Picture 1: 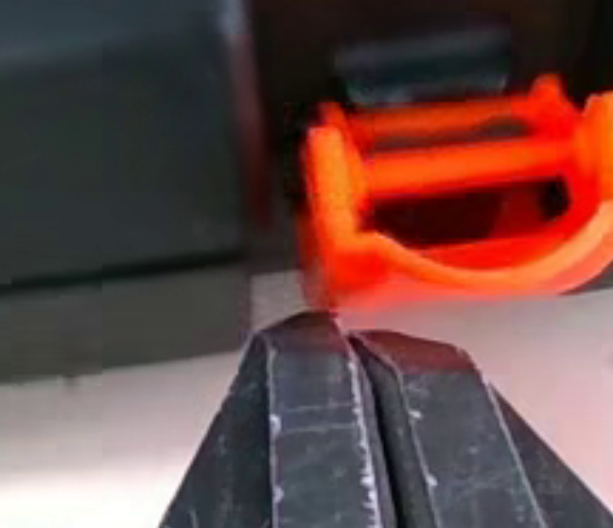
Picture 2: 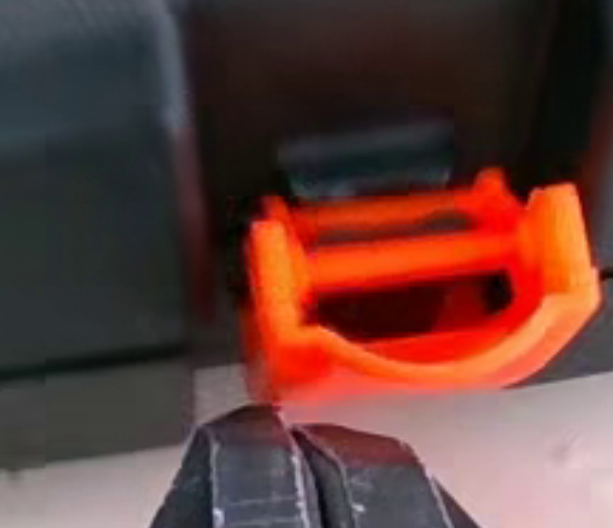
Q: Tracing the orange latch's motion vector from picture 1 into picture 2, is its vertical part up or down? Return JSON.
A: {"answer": "down"}
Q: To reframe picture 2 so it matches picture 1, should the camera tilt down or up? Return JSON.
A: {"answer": "down"}
